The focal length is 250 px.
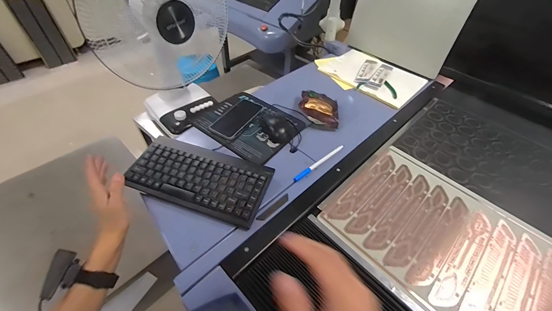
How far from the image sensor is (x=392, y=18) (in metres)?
0.915

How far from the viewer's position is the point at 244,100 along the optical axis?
74.6cm

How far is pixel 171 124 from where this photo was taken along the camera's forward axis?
1060 millimetres

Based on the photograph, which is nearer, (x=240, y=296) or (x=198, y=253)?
(x=240, y=296)

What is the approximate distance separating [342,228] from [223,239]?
0.748 ft

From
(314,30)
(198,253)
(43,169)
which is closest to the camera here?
(198,253)

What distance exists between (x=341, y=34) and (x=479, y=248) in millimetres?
1053

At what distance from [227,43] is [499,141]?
7.208 feet

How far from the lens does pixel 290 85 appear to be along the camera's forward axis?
32.33 inches

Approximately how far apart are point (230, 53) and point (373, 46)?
1.723 meters

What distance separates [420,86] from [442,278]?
0.635 metres

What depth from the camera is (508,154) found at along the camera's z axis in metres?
0.652

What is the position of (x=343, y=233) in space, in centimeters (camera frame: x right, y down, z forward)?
(13.0, 15.1, 48.9)

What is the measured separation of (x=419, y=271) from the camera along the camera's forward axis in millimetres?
447

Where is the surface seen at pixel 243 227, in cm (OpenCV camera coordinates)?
(-6.1, 13.4, 47.5)

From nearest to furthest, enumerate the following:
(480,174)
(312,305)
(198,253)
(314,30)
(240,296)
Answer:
(312,305) → (240,296) → (198,253) → (480,174) → (314,30)

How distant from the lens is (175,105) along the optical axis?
3.622 feet

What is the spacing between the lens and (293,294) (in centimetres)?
23.0

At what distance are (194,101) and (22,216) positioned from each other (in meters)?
0.665

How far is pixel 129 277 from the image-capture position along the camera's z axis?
2.200 ft

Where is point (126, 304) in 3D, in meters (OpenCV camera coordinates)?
(-0.469, 0.469, 0.797)

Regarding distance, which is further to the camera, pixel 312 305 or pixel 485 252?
pixel 485 252

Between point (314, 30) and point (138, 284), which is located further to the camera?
point (314, 30)
